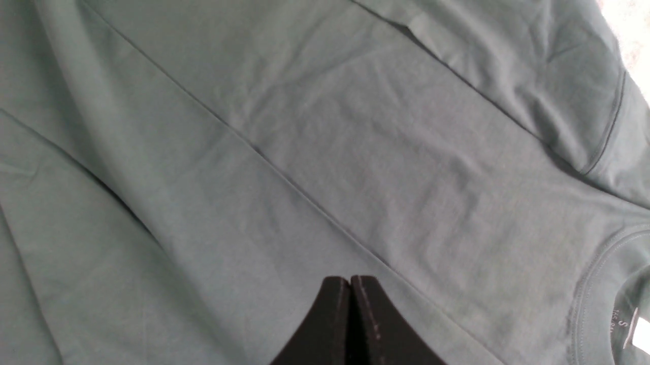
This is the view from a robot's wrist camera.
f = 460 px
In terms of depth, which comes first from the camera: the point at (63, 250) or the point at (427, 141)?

point at (63, 250)

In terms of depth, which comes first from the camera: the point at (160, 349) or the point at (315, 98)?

point at (160, 349)

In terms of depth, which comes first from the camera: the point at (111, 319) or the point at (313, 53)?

point at (111, 319)

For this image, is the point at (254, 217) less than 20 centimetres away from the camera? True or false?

False.

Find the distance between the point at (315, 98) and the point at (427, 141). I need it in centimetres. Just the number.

8.6

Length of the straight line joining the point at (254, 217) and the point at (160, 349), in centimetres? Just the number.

9.6

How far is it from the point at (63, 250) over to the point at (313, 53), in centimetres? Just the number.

20.9

